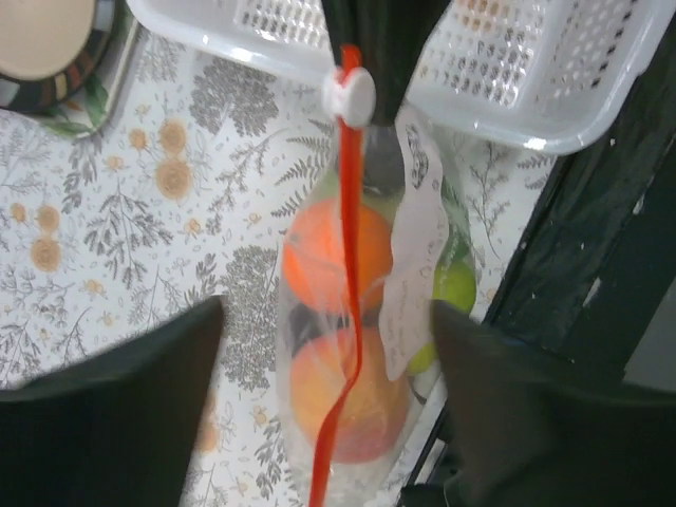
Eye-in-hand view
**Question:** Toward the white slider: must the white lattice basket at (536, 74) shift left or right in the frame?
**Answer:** left

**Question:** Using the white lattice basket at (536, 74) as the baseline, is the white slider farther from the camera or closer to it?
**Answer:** closer

